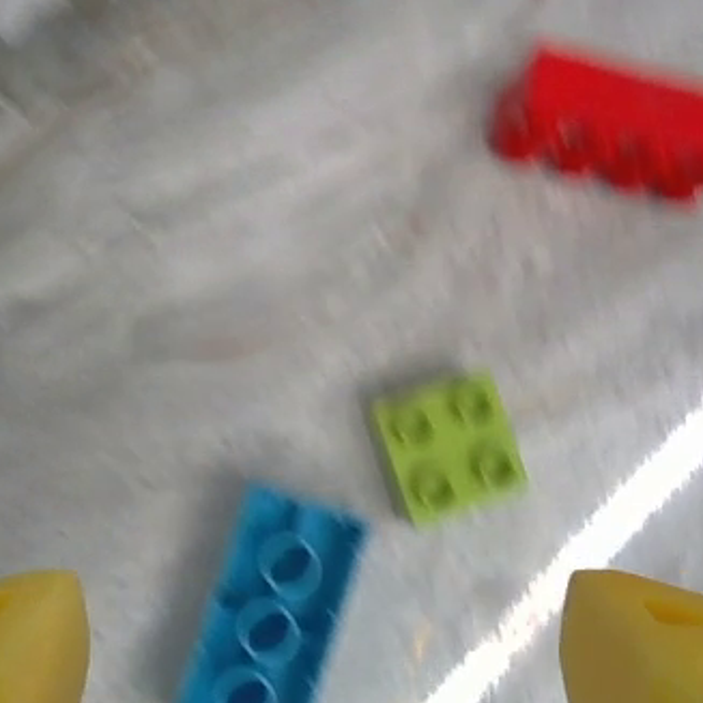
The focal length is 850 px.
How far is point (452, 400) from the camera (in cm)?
21.3
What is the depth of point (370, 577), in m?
0.223
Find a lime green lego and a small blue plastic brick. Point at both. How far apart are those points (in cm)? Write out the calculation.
Lime green lego: pixel (446, 437), depth ≈ 21.1 cm
Small blue plastic brick: pixel (250, 686), depth ≈ 19.6 cm
Difference across the image ≈ 7.4 cm
Depth difference = 21.1 − 19.6 = 1.5 cm
Total distance = √(difference across the image² + depth difference²) = √(7.4² + 1.5²) = 7.6 cm
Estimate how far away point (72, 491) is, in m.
0.218
